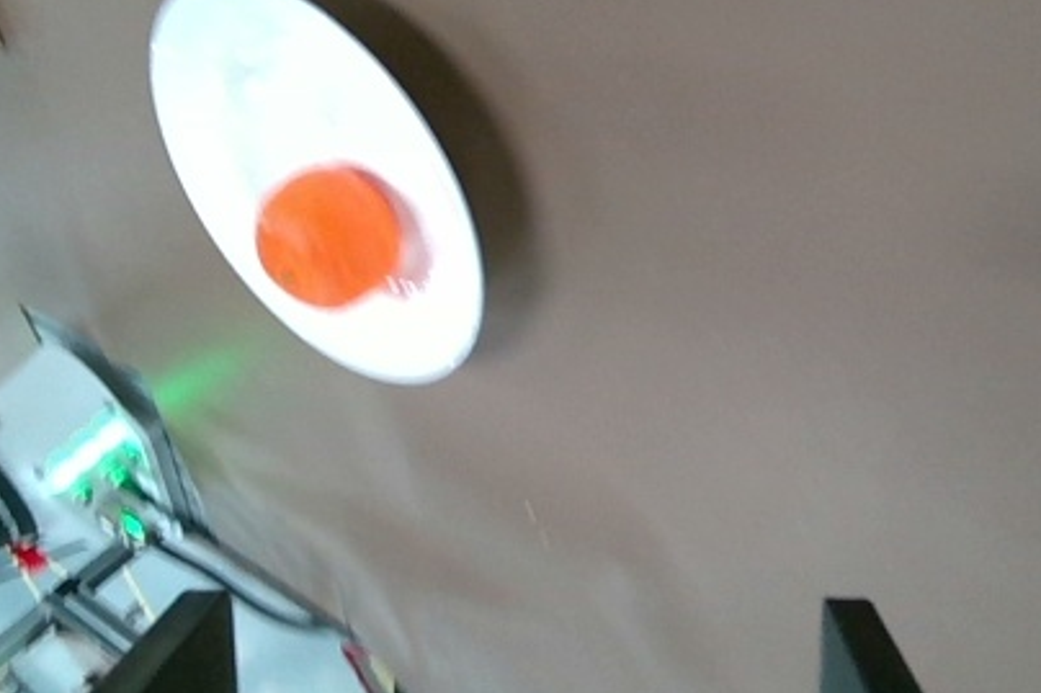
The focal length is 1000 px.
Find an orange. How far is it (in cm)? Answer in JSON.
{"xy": [328, 227], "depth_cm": 47.9}
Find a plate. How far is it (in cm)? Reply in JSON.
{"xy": [271, 91], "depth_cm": 51.4}
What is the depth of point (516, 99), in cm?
42.9
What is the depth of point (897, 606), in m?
0.456
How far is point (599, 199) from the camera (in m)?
0.431
